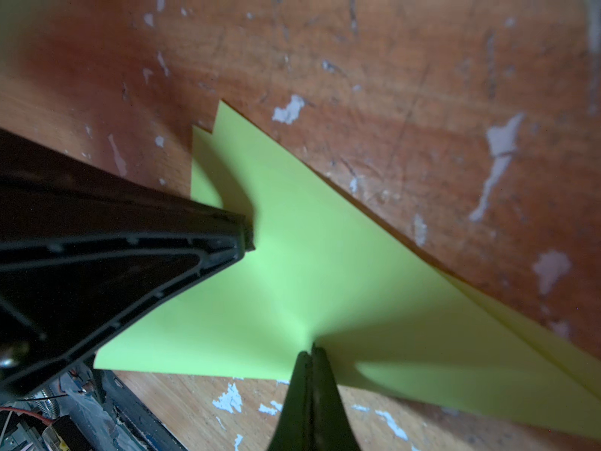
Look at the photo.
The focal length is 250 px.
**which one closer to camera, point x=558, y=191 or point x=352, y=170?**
point x=558, y=191

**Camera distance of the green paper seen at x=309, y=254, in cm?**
~8.4 centimetres

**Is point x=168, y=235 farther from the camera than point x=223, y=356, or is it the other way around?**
point x=223, y=356

